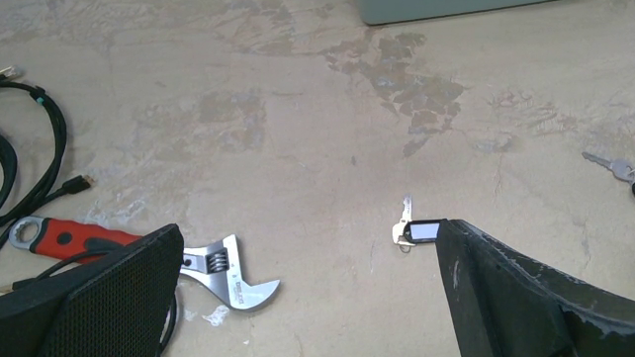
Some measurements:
Are my finger tips less than 0.17 m off from the red-handled wrench @ [65, 237]?
No
How far to the side of the end effector does the silver key @ [621, 168] lie, in m? Use a full sentence.
The horizontal offset in the image from the tool tip to the silver key @ [621, 168] is 0.304 m right.
How far in the gripper's pointing direction does the silver key @ [621, 168] lie beyond the fingertips, in m? Use a full sentence.
Looking down the gripper's axis, the fingertips are behind the silver key @ [621, 168] by 0.202 m.
